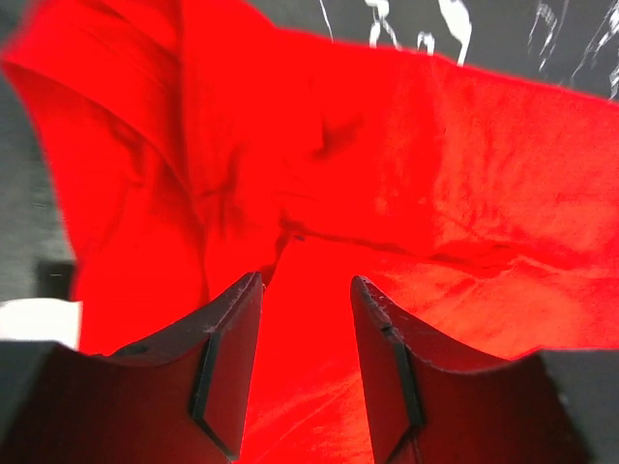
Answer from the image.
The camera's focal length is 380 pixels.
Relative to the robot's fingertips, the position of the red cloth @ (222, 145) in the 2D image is higher.
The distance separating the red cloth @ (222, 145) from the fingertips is 6.5 cm.
